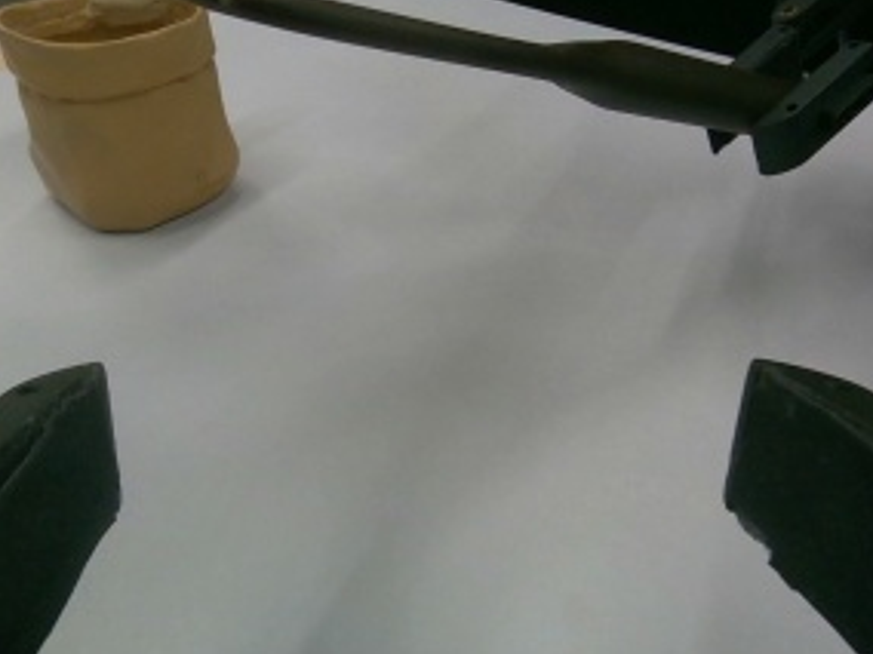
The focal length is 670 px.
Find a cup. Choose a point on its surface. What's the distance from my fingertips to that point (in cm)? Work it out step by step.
Where the fingertips would meet: at (411, 391), depth ≈ 11.4 cm
Cup: at (121, 109), depth ≈ 24.0 cm
Forward = object depth - fingertip depth = 24.0 - 11.4 = 12.6 cm
Right of the fingertips ≈ -9.4 cm
Down from the fingertips ≈ -9.4 cm
Distance = sqrt(forward^2 + right^2 + down^2) = sqrt(12.6^2 + (-9.4)^2 + (-9.4)^2) = 18.3 cm
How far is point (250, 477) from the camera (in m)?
0.195
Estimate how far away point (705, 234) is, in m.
0.306
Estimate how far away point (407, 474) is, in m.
0.199
